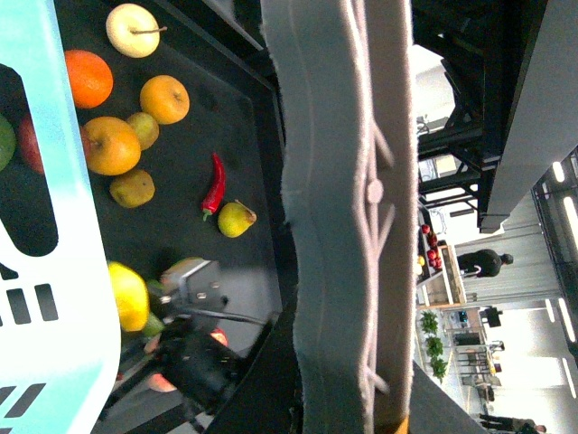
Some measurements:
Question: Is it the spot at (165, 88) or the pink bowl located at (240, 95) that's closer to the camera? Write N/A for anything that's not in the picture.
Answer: N/A

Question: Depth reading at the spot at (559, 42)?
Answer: 11.0 in

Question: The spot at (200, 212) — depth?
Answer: 28.1 in

